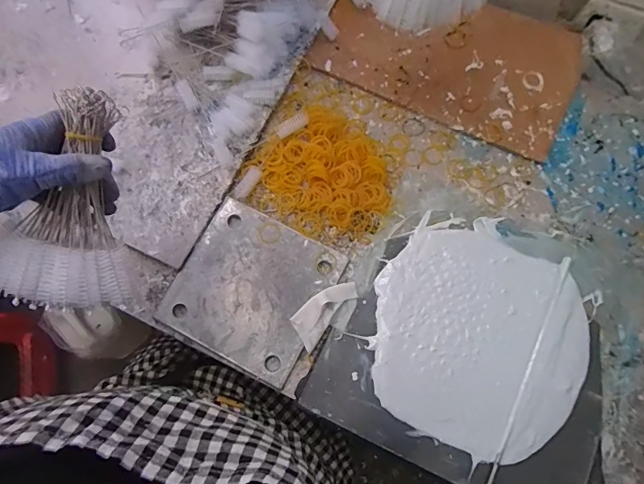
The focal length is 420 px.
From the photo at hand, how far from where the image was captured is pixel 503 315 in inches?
21.22

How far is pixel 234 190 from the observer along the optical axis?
584 millimetres

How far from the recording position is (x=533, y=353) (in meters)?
0.521

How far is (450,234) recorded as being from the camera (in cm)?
57.2

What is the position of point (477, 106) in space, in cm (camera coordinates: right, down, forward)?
(22.8, -19.8, 62.6)

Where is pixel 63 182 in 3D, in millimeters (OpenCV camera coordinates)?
(-216, -50, 342)

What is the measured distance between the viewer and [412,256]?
0.561 metres

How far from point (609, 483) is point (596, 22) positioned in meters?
0.616

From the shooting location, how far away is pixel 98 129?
37.1 cm

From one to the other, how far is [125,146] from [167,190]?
0.313ft

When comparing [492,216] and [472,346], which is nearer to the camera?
[472,346]

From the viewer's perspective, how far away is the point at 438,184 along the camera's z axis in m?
0.599

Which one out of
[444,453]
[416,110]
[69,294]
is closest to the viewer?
[69,294]

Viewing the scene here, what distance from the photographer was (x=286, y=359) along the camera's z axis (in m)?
0.524

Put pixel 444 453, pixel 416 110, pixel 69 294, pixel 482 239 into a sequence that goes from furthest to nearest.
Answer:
pixel 416 110, pixel 482 239, pixel 444 453, pixel 69 294

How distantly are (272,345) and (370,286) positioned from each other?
14.8cm

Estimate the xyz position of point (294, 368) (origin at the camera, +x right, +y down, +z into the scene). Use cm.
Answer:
(-3.5, 16.2, 52.5)

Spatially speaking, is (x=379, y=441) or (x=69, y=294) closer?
(x=69, y=294)

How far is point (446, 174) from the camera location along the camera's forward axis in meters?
0.606

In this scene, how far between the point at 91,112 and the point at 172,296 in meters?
0.262

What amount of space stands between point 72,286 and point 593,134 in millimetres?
695

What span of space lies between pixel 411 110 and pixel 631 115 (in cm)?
32.3

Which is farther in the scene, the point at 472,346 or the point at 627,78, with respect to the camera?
the point at 627,78
